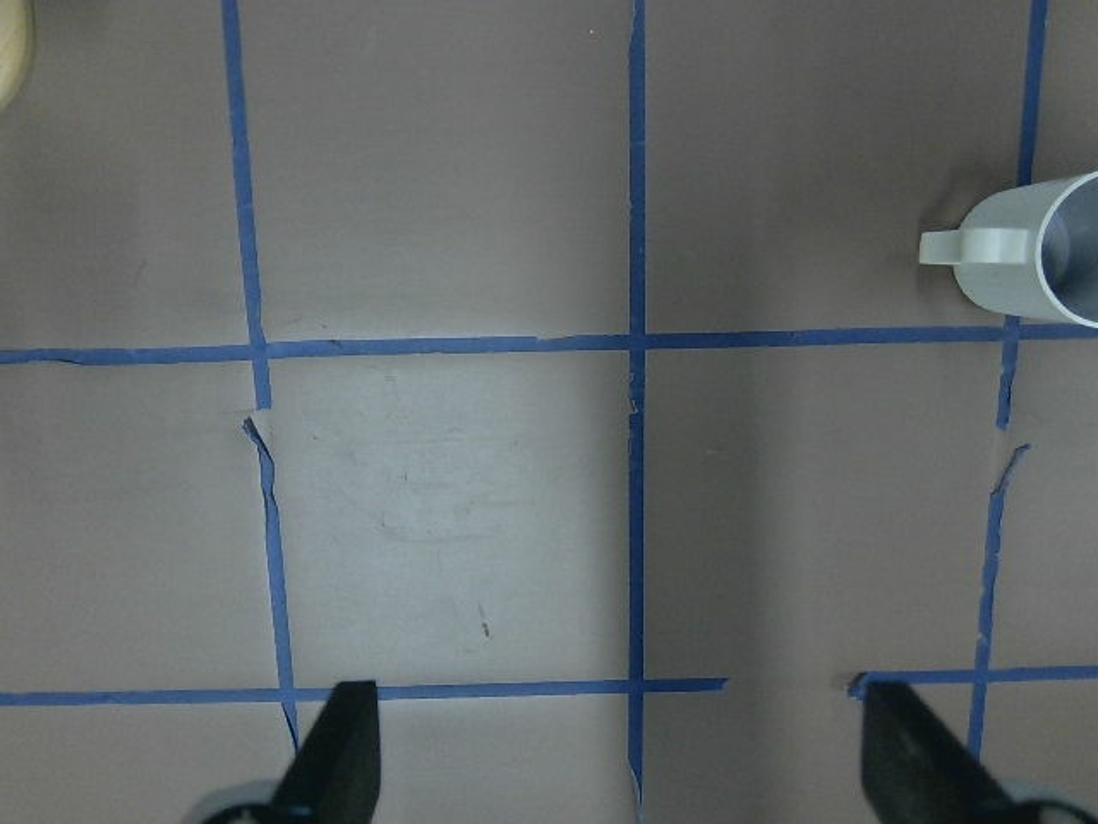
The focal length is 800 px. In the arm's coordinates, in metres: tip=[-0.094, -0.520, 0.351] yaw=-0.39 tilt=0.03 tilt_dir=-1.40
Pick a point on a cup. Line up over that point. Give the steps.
Cup: at (1023, 249)
Where the gripper would land: (567, 425)
Error right in the picture: about 0.238 m
Error up in the picture: about 0.101 m
Picture right, in the arm's axes = (cos(yaw), sin(yaw)) = (cos(-0.39), sin(-0.39)) = (0.925, -0.380)
Picture up, in the arm's axes = (-sin(yaw), cos(yaw)) = (0.380, 0.925)
Move = error right * picture right + error up * picture up = 0.238 * (0.925, -0.380) + 0.101 * (0.380, 0.925) = (0.259, 0.003) m
Goal = tip + move = (-0.094, -0.520) + (0.259, 0.003) = (0.165, -0.517) m
Distance to move = sqrt(0.259^2 + 0.003^2) = 0.259 m
Lined up already (within 0.02 m)? 0.259 >= 0.02, so no
